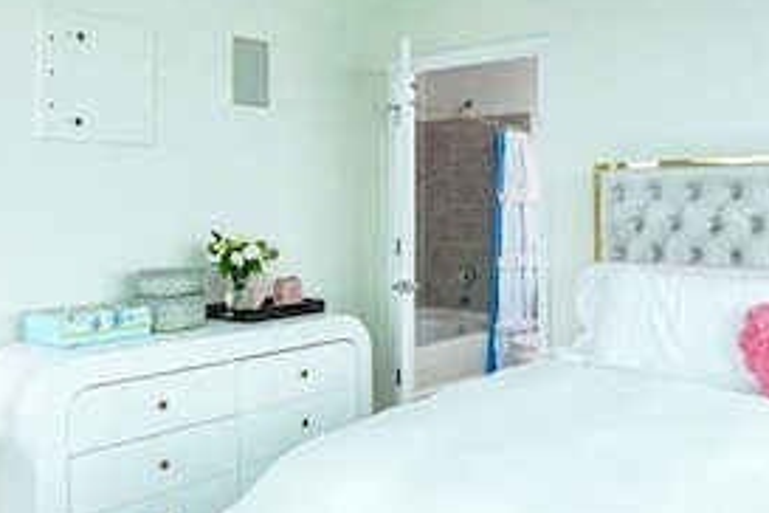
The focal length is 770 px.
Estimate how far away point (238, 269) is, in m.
3.21
